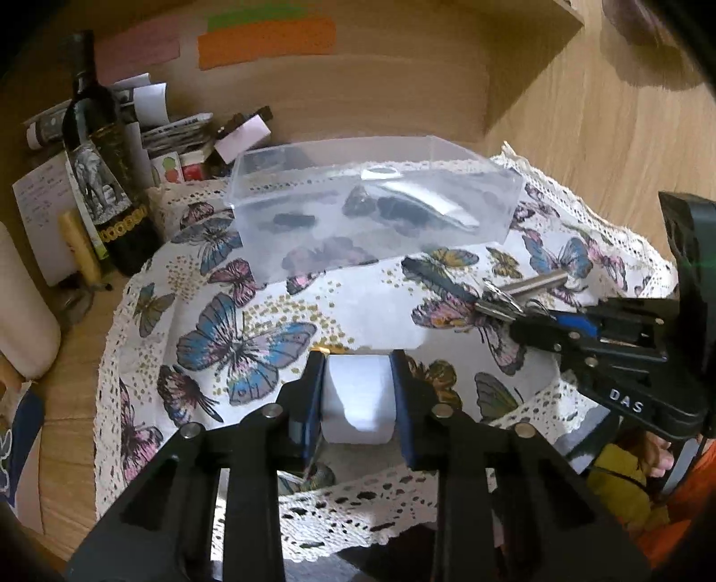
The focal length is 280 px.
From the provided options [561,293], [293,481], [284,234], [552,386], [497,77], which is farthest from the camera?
[497,77]

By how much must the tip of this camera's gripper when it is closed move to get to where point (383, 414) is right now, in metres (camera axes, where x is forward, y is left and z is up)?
(-0.036, -0.010, -0.012)

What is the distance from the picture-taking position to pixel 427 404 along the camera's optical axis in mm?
80

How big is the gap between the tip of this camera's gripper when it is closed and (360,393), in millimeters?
32

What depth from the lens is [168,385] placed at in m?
0.128

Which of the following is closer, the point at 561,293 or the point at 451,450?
the point at 451,450

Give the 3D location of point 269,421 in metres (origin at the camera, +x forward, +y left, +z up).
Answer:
(0.069, 0.025, -0.038)

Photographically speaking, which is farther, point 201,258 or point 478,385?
point 201,258

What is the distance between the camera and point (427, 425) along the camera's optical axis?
2.80 inches

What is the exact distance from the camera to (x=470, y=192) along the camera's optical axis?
211mm

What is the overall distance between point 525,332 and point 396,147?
10.96 inches

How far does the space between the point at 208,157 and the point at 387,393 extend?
33.4 cm

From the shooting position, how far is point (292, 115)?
1.165 feet

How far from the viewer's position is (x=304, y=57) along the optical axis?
29.4cm

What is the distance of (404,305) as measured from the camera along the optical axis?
195 mm

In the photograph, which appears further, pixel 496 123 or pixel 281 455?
pixel 496 123

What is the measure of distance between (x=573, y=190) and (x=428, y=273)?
1.106 feet

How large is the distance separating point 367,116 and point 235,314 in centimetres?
38.5

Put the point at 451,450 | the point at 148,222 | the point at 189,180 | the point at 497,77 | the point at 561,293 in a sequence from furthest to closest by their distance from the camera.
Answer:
the point at 497,77 → the point at 189,180 → the point at 148,222 → the point at 561,293 → the point at 451,450

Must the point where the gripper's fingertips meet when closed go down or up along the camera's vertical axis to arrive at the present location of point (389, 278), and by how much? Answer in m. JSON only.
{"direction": "up", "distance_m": 0.043}

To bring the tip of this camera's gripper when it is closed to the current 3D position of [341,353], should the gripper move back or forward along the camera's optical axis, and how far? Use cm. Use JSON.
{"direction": "forward", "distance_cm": 2.7}

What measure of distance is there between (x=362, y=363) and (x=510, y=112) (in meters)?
0.534

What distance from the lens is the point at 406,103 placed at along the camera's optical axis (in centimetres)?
39.5

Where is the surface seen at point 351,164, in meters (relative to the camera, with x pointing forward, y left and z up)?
(0.337, 0.009, 0.164)

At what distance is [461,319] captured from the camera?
0.607 ft

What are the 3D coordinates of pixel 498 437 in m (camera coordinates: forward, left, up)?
(0.063, -0.040, -0.043)

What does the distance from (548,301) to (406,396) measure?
190 millimetres
